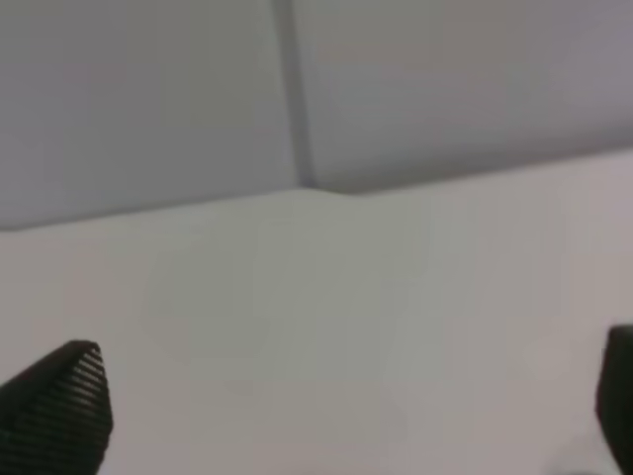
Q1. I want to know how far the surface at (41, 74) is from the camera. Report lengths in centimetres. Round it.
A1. 48 centimetres

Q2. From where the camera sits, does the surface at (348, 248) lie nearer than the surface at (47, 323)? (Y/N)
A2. N

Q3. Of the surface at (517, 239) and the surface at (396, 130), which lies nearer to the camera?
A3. The surface at (517, 239)

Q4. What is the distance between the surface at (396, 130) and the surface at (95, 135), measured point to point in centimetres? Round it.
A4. 26 centimetres

